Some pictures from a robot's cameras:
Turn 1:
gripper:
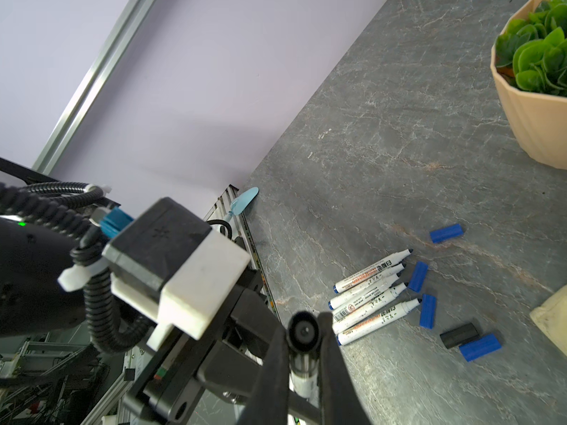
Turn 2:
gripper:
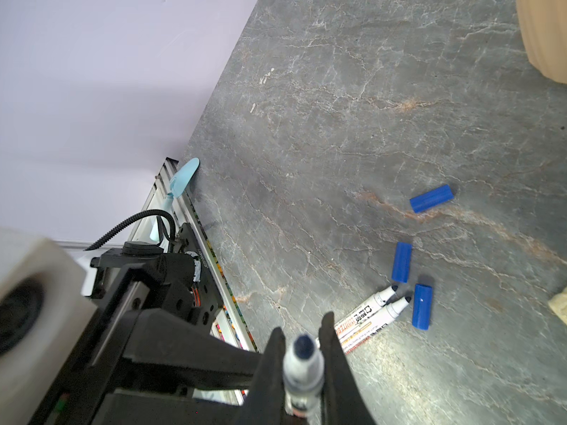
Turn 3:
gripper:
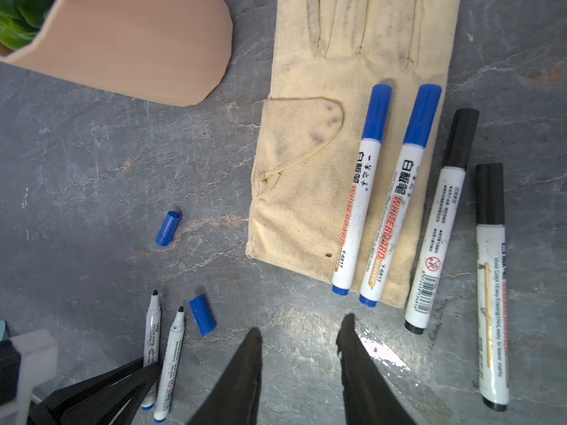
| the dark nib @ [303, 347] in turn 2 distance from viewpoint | 6 cm |
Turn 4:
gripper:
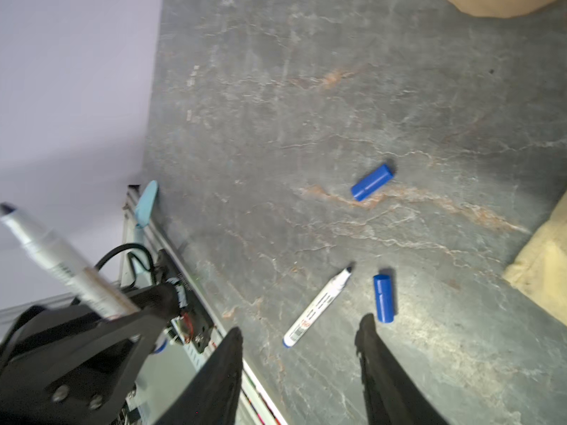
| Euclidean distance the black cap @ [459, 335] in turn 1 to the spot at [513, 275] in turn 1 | 8 cm |
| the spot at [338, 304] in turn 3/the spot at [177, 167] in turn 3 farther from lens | the spot at [177, 167] in turn 3 |
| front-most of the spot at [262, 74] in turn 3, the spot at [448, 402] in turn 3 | the spot at [448, 402] in turn 3 |
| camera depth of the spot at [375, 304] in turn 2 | 22 cm |
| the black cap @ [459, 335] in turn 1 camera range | 23 cm |
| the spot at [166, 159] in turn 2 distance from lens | 63 cm |
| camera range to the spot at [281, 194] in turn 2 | 35 cm |
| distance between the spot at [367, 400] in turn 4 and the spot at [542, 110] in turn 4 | 17 cm |
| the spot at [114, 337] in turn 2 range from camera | 11 cm |
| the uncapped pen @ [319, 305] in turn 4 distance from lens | 23 cm |
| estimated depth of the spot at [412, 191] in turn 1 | 34 cm |
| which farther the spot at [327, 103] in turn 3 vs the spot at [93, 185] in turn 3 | the spot at [93, 185] in turn 3 |
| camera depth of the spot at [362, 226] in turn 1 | 37 cm |
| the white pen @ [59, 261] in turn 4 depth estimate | 13 cm |
